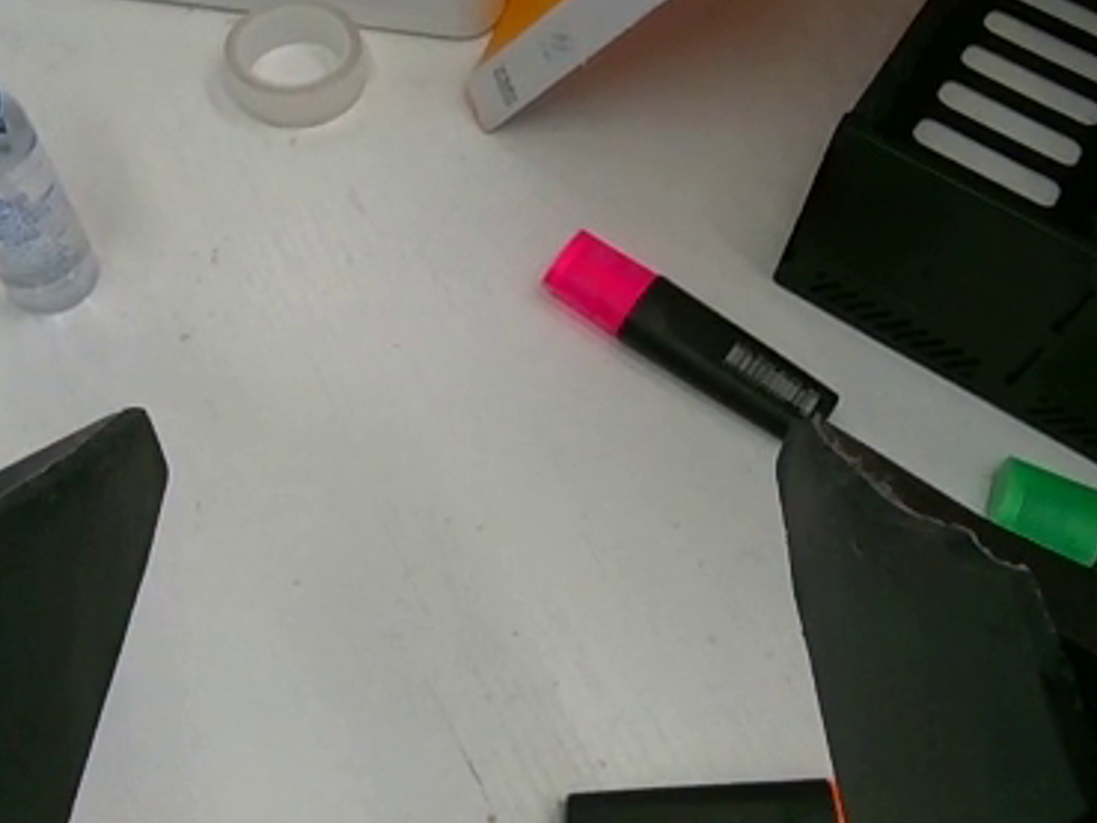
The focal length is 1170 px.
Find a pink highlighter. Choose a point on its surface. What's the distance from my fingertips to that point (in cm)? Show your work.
Where the fingertips would meet: pixel (468, 447), depth: about 14.9 cm
Pink highlighter: pixel (593, 277), depth: about 39.5 cm
Forward = object depth - fingertip depth = 39.5 - 14.9 = 24.6 cm
Right of the fingertips: about 3.2 cm
Down from the fingertips: about -3.0 cm
Straight-line distance = sqrt(forward^2 + right^2 + down^2) = sqrt(24.6^2 + 3.2^2 + (-3.0)^2) = 25.0 cm
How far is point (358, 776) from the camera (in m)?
0.33
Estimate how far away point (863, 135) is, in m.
0.34
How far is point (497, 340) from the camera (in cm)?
40.0
